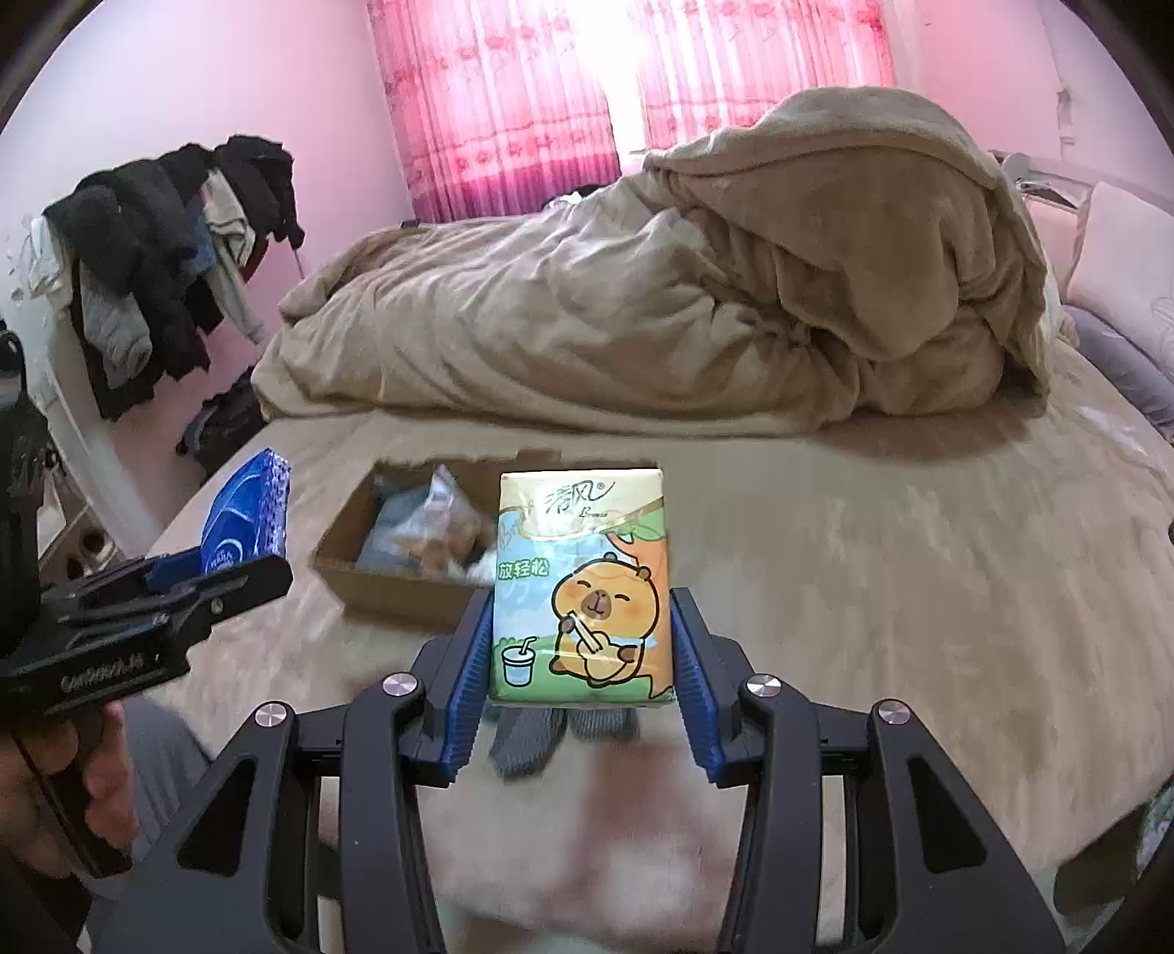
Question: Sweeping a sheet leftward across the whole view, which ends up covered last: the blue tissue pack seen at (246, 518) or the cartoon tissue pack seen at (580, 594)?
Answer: The blue tissue pack

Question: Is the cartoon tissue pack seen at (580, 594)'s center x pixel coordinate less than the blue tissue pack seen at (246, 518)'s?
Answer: No

